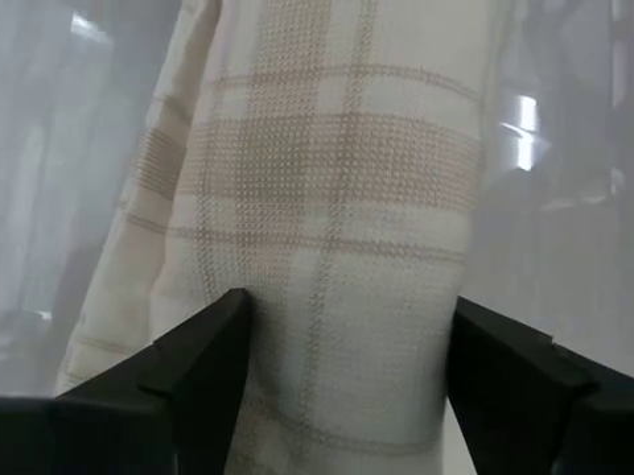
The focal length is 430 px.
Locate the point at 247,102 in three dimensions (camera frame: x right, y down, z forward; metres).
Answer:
(-0.017, -0.034, 0.106)

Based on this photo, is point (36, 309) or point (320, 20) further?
point (36, 309)

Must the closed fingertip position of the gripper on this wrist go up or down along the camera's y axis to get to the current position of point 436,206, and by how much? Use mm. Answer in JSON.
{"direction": "up", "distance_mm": 27}

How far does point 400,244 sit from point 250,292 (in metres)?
0.04

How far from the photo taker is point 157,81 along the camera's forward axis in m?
0.14

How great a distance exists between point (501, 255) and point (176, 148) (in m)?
0.15

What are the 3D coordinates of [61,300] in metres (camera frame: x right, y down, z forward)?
(-0.077, 0.019, 0.125)

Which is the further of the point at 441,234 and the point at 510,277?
the point at 510,277

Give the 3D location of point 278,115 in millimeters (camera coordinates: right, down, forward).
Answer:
(-9, -29, 101)

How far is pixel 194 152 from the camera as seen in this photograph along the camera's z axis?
11.5cm

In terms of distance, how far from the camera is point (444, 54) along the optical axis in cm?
9.7

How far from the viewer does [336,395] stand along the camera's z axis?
8.9cm

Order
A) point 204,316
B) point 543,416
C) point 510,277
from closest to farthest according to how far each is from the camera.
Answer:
point 543,416, point 204,316, point 510,277

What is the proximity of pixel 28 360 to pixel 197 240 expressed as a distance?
0.07 meters

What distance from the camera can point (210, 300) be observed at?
10.4cm

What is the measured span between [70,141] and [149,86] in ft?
0.10

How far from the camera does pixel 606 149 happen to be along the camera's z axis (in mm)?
251

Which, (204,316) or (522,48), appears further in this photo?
(522,48)

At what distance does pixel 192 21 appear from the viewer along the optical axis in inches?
5.64

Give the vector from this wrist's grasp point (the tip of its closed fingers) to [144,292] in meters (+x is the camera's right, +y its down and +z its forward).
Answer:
(-0.058, -0.004, 0.017)

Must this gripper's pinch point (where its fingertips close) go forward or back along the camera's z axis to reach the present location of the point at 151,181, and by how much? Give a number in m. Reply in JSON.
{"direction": "forward", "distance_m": 0.024}

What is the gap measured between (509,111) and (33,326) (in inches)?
8.75

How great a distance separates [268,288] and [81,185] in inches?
2.98

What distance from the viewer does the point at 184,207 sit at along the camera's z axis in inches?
4.43

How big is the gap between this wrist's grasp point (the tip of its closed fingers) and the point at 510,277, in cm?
13.0

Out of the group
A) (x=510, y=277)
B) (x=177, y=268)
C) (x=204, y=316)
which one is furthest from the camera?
(x=510, y=277)

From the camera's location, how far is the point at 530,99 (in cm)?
22.6
